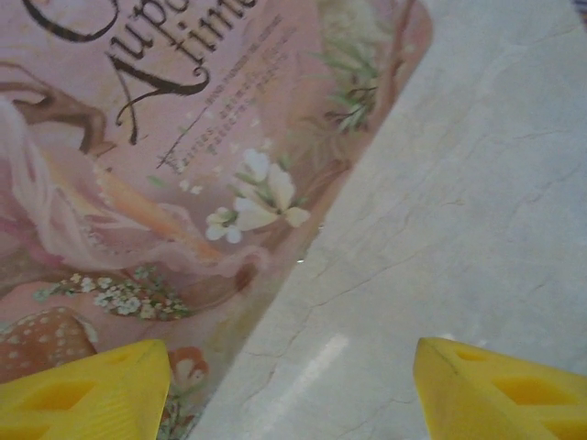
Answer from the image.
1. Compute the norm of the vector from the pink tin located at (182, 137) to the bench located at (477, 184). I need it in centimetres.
24.8 centimetres.
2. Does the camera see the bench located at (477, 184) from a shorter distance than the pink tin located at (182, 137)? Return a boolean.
False
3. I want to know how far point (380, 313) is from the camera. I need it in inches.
9.5 inches.
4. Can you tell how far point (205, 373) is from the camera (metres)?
0.115 metres.
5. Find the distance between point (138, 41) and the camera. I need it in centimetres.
11.7 centimetres.
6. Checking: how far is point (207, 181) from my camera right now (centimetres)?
12.2 centimetres.
